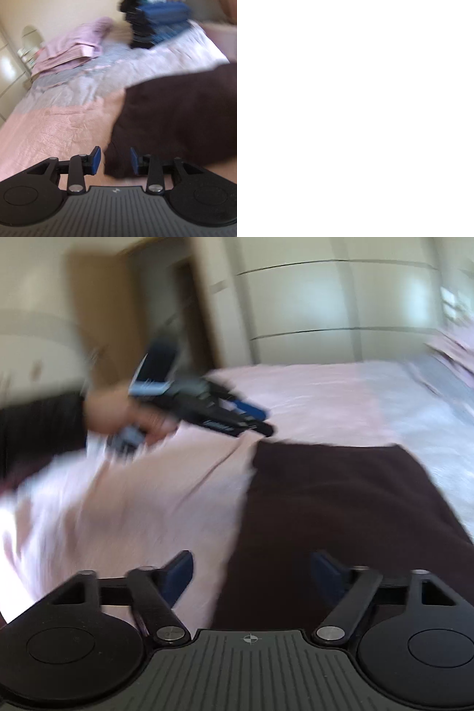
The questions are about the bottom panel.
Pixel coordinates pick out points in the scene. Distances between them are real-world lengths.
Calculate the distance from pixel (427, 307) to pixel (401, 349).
~47.3cm

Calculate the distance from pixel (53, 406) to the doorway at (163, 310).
~373.7cm

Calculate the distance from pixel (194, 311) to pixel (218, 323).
~118.9cm

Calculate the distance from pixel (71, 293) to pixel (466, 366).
~274.1cm

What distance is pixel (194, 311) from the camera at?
Roughly 316.3cm from the viewpoint.

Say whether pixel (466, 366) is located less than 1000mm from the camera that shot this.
yes

